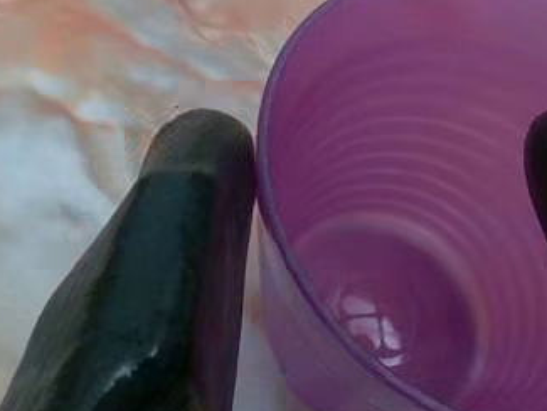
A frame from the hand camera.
Q1. What's the z-distance of point (371, 265) from the camera in centimetres?
A1. Approx. 17.5 centimetres

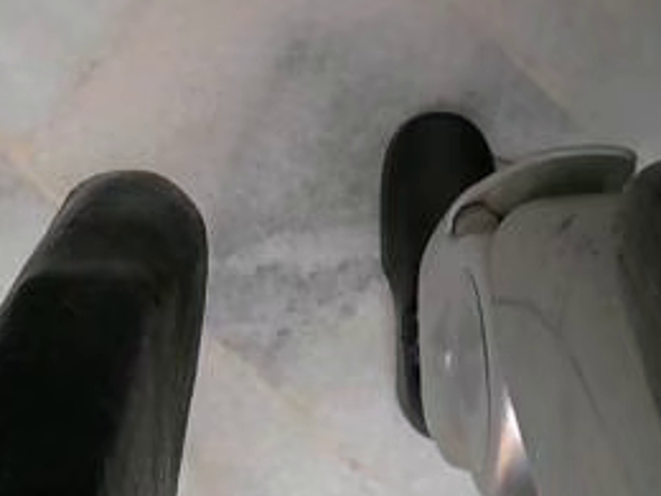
Q2. What's the z-distance of point (441, 69) from the camera in centimetres?
A2. Approx. 62.1 centimetres

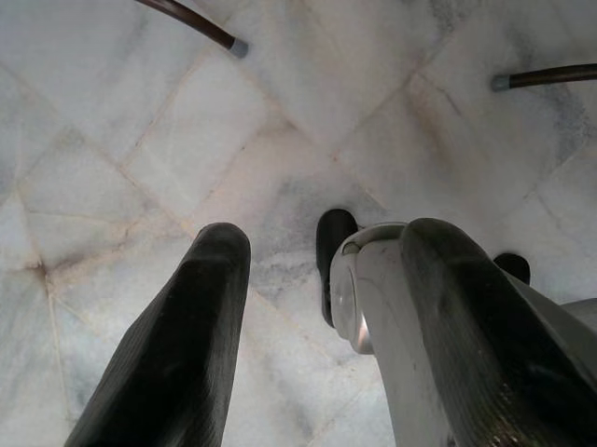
Q3. What's the z-distance of point (37, 318) from the camera in centimetres?
A3. Approx. 65.8 centimetres

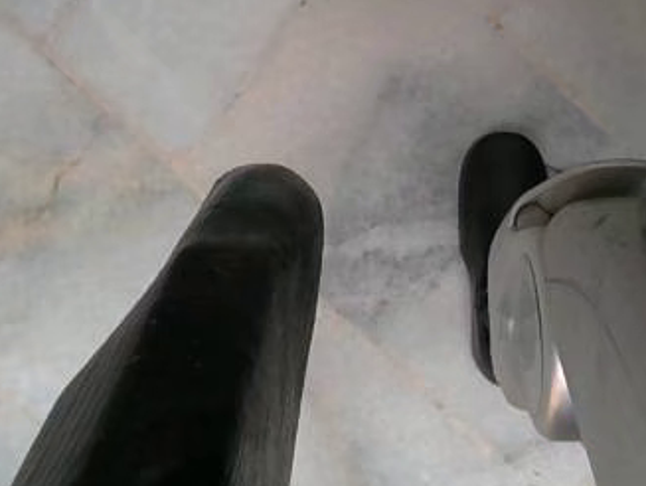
Q4. What's the z-distance of point (532, 170) from the camera in centimetres?
A4. Approx. 59.1 centimetres

